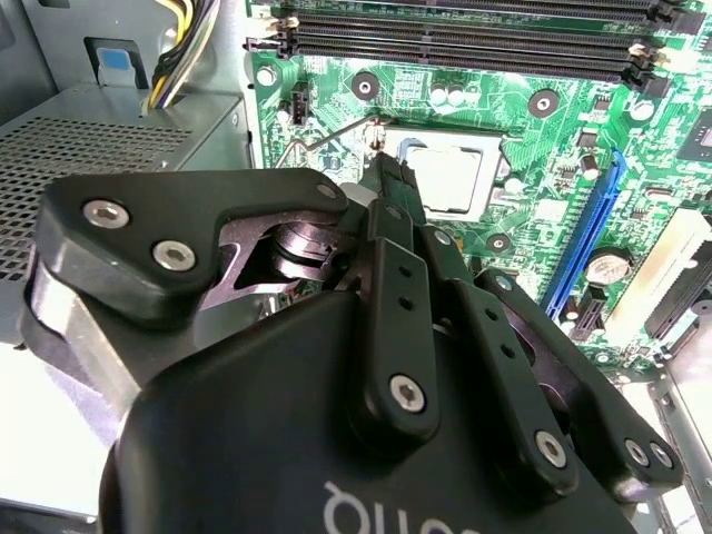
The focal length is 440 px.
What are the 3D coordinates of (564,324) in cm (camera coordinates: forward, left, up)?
(25.7, -12.4, -3.5)

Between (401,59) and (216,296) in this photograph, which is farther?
(401,59)

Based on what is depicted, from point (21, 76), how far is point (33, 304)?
0.612ft

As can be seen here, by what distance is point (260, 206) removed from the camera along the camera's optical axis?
0.325ft

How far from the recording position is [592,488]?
81 mm

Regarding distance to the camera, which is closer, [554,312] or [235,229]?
[235,229]

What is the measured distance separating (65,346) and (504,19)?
0.175 m

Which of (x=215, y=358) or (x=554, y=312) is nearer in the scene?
(x=215, y=358)

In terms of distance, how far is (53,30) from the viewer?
0.664 feet

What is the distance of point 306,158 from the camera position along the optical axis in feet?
0.715

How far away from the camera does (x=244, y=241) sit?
10.2 cm

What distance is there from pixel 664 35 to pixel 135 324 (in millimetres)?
193

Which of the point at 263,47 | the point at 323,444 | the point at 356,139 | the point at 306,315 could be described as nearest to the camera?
the point at 323,444

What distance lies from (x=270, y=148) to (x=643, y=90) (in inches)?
6.18

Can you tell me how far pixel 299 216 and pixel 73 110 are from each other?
0.149 m

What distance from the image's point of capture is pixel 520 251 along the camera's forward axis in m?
0.236

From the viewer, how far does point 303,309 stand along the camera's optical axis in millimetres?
85

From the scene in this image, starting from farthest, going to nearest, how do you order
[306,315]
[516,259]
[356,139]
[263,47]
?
[516,259]
[356,139]
[263,47]
[306,315]

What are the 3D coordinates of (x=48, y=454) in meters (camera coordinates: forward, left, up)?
(0.139, 0.097, -0.060)

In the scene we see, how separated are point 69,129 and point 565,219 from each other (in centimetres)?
22.9

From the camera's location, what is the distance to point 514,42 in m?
0.166

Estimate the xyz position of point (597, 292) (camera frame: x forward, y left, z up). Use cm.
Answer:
(24.0, -13.4, -1.5)

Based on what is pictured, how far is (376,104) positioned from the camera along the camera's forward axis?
195 millimetres
